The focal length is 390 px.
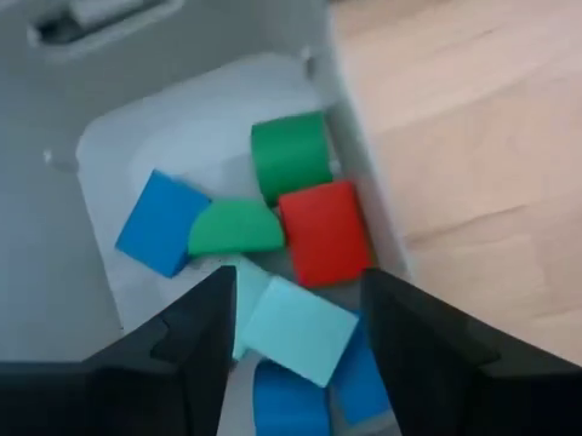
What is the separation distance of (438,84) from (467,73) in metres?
0.013

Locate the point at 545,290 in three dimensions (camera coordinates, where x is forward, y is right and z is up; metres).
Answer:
(0.169, 0.105, -0.030)

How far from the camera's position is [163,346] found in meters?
0.063

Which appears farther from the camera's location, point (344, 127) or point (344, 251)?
point (344, 127)

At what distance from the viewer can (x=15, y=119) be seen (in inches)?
6.02

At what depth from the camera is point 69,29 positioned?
13.2 centimetres

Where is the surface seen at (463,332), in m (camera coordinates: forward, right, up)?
(0.070, 0.030, -0.020)

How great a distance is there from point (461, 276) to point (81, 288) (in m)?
0.165

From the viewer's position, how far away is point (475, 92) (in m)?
0.174

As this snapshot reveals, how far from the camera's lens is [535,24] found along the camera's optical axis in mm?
172

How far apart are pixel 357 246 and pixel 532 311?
83mm

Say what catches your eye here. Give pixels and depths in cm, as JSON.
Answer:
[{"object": "red cube", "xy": [324, 231], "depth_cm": 15.1}, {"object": "blue cube", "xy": [159, 223], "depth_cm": 16.2}, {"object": "light teal block", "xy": [298, 342], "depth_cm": 14.3}, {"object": "grey tray", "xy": [4, 183], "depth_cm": 14.5}]

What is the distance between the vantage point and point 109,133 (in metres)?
0.188

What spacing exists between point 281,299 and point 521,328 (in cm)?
10.4

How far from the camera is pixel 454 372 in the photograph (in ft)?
0.212

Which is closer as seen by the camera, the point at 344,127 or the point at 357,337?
the point at 357,337

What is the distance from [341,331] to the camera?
141 mm

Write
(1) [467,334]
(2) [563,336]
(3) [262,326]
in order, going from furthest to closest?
(2) [563,336]
(3) [262,326]
(1) [467,334]
